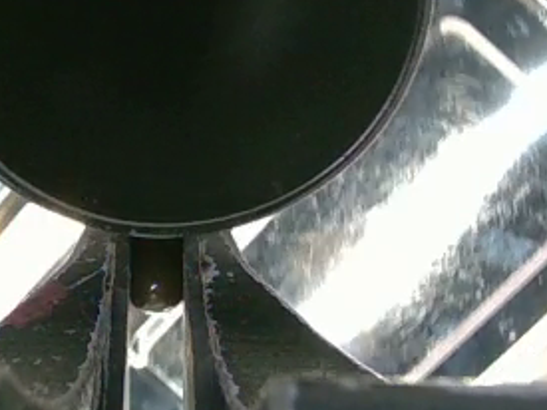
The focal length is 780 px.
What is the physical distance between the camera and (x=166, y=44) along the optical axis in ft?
0.467

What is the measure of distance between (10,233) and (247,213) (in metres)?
0.209

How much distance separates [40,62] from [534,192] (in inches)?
8.36

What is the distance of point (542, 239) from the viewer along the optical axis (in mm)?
295

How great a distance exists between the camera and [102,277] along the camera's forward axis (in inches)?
3.98

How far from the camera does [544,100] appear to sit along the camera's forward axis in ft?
0.916

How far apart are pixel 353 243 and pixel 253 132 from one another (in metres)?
0.178

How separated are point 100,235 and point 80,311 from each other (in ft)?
0.089

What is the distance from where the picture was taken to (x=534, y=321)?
0.304 meters

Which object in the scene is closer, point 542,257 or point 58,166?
point 58,166

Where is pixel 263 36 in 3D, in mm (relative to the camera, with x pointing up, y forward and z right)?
(29, 135, -2)

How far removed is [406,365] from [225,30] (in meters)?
0.200

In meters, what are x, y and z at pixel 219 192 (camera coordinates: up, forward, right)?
(0.002, 0.113, -0.008)

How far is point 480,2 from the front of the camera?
0.882 feet

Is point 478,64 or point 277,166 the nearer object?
point 277,166

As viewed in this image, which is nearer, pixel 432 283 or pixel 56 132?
pixel 56 132

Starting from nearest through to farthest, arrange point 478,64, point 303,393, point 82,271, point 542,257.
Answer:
point 303,393 < point 82,271 < point 478,64 < point 542,257

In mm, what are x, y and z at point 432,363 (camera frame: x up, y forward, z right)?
(-58, 310, 59)

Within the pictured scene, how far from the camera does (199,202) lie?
11.2cm

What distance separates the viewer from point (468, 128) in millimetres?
282

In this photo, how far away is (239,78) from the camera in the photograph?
0.133 meters

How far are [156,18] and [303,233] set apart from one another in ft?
0.519

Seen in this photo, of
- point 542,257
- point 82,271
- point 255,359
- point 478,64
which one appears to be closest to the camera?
point 255,359
